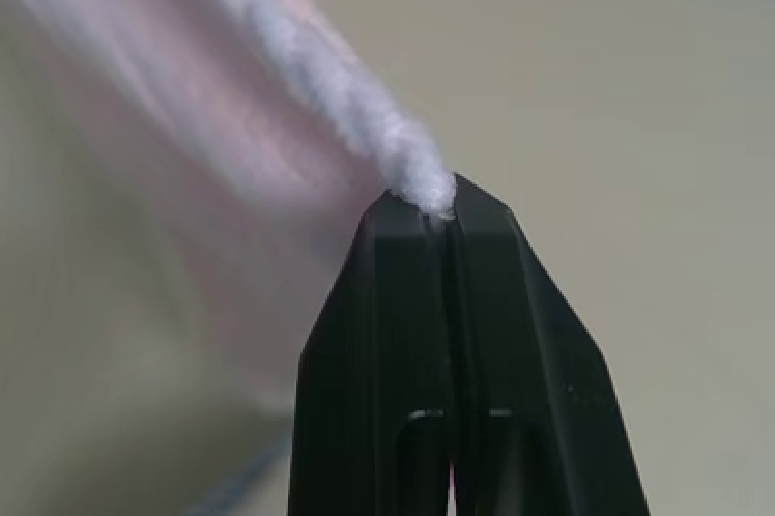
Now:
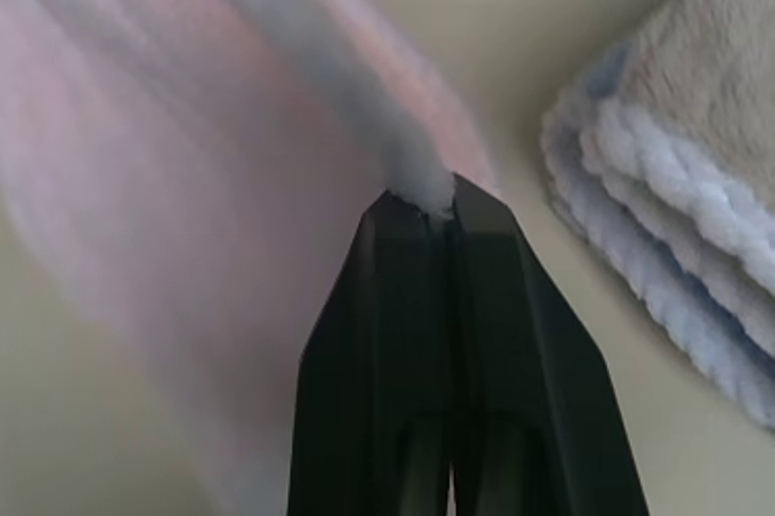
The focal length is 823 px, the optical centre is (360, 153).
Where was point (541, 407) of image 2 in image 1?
on the gripper
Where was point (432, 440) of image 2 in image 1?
on the gripper
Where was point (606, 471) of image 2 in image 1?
on the gripper
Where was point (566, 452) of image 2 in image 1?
on the gripper
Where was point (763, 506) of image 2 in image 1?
out of view
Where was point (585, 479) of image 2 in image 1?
on the gripper
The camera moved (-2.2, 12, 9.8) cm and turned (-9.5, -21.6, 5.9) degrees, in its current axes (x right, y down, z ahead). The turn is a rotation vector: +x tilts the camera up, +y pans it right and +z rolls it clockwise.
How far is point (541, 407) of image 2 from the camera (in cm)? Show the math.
Same point in image 1: it moves with the camera, so can't triangulate
Depth ≈ 8.2 cm
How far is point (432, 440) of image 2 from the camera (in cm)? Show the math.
Same point in image 1: it moves with the camera, so can't triangulate
Depth ≈ 8.5 cm
